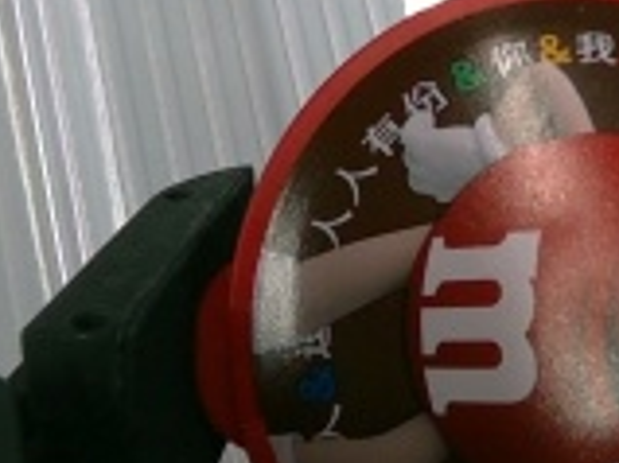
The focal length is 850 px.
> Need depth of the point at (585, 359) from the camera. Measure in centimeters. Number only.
7.3
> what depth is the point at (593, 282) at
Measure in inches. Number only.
2.9
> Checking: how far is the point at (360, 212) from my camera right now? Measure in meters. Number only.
0.076
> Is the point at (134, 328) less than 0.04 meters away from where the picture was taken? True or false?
False.
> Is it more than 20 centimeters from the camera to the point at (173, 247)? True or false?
False.
